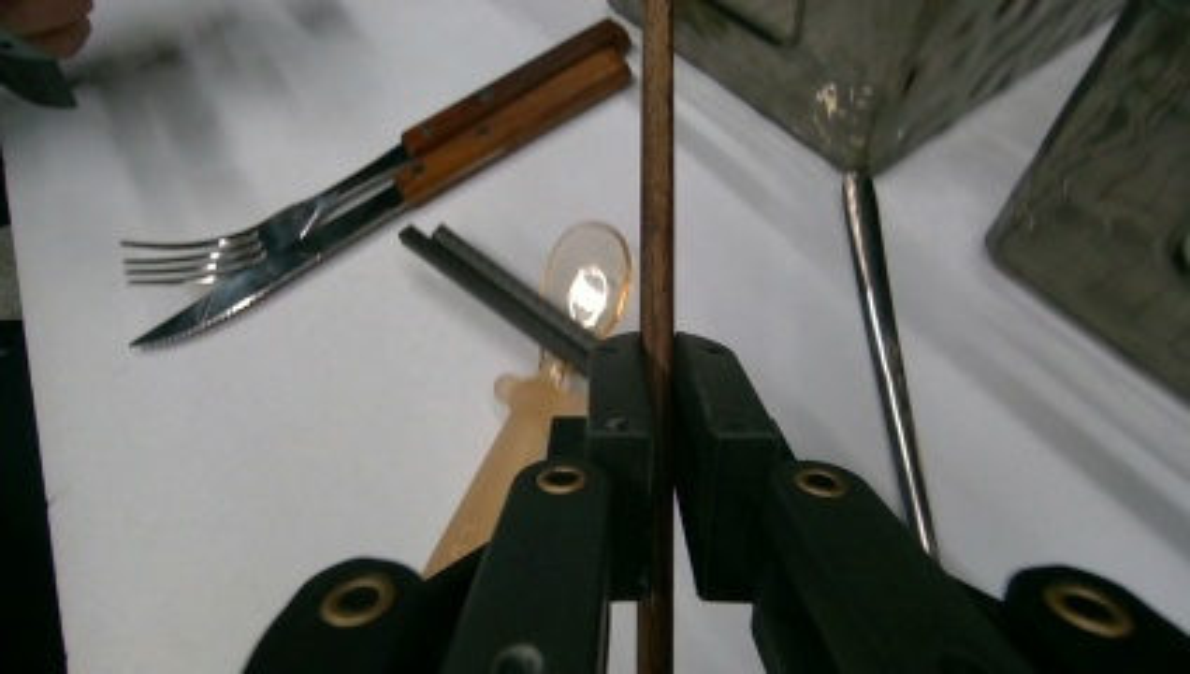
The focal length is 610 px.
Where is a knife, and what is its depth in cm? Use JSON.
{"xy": [596, 77], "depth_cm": 22.7}
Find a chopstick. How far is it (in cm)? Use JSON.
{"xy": [453, 256], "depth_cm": 18.9}
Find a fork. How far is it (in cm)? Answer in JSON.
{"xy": [183, 259], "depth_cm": 23.3}
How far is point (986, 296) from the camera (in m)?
0.168
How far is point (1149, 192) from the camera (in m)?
0.124
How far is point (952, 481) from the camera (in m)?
0.145
